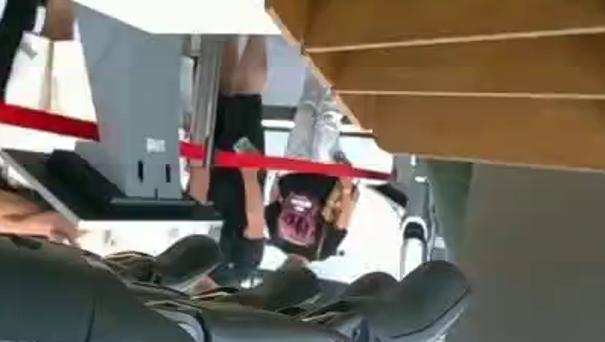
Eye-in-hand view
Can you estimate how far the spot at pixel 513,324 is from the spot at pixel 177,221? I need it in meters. about 1.281 m
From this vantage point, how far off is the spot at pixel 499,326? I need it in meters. about 0.334 m
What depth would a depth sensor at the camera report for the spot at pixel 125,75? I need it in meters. about 1.510 m
